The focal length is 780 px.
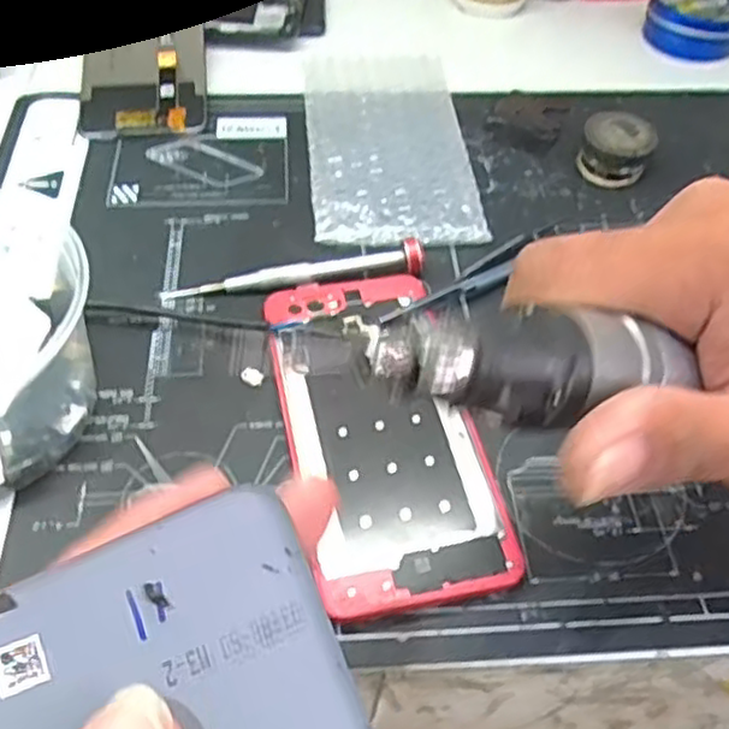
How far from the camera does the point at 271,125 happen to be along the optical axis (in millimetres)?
441

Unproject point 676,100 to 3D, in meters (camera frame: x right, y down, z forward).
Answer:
(0.190, -0.161, 0.477)

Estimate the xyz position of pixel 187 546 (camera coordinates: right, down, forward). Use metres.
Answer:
(-0.035, 0.036, 0.152)

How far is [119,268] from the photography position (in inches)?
14.56

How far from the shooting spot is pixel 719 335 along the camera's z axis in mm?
190

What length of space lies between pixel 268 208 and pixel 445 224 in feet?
0.299

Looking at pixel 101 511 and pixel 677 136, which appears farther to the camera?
pixel 677 136

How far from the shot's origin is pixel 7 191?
40.0cm

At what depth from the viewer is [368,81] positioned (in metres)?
0.463

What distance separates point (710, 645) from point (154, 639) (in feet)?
0.685

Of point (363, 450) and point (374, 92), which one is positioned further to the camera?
point (374, 92)

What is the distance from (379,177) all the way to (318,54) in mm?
134

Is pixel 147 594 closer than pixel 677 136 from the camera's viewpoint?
Yes

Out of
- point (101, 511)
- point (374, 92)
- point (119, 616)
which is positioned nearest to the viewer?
point (119, 616)

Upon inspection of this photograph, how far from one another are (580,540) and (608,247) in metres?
0.138

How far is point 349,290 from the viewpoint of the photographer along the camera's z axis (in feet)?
1.173

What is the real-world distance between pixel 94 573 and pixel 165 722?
2.9 cm

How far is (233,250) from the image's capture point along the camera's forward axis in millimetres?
379

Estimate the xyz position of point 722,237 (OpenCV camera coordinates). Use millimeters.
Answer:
(86, -30, 187)

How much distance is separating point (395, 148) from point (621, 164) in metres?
0.120

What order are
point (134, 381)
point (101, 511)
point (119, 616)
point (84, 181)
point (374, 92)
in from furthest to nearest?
point (374, 92)
point (84, 181)
point (134, 381)
point (101, 511)
point (119, 616)

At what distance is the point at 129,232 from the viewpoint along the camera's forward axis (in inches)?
15.22

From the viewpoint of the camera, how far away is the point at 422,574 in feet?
0.897
